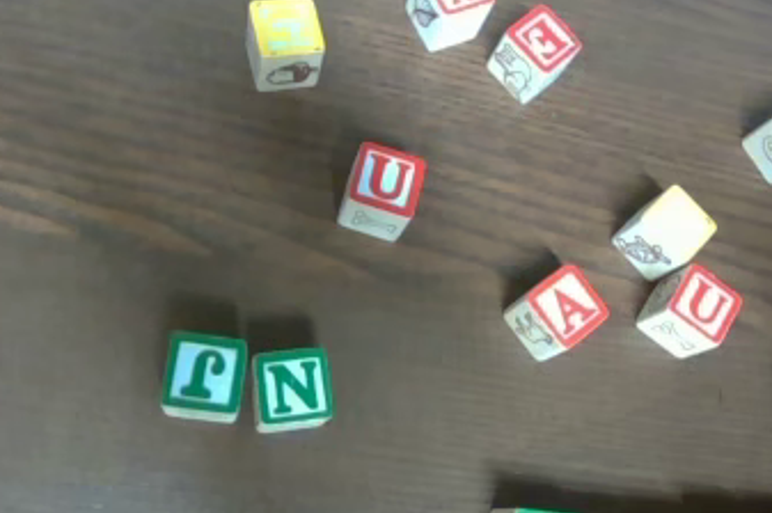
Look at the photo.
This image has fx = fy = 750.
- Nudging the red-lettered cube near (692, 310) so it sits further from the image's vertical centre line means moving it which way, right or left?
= right
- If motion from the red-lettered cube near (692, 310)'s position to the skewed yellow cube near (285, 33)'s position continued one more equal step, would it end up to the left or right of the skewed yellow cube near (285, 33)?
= left
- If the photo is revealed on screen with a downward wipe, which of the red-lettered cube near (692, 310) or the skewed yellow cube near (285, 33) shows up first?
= the skewed yellow cube
